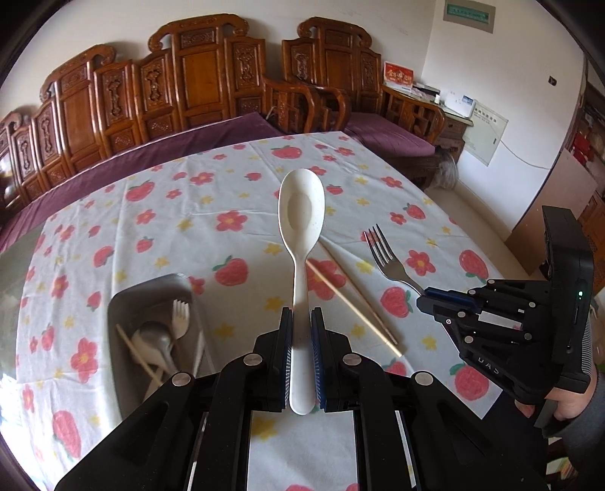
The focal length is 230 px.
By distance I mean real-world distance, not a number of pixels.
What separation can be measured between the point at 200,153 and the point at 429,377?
2.173 feet

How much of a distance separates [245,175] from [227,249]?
218mm

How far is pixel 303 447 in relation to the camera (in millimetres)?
188

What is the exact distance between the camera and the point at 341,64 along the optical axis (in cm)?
104.8

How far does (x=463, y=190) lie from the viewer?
4.844 ft

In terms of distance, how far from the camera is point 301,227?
0.556ft

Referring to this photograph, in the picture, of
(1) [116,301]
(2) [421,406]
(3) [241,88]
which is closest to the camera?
(2) [421,406]

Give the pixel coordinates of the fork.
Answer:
(382, 253)

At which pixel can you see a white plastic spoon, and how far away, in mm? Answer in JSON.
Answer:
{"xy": [301, 212], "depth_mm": 176}

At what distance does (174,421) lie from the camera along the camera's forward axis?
4.7 centimetres

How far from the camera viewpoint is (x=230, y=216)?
0.397 metres

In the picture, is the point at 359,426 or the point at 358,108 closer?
the point at 359,426

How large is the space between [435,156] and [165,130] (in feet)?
4.796

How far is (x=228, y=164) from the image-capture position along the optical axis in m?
0.511

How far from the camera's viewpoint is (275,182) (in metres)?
0.471

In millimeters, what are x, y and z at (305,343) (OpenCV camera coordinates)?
(2, 46, 116)

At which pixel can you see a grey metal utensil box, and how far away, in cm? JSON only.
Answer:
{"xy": [125, 302], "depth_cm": 23.2}

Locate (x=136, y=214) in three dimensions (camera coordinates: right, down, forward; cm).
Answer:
(-34.1, -8.7, 38.6)

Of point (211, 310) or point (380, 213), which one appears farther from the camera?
point (380, 213)

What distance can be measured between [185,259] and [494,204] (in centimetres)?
191.7
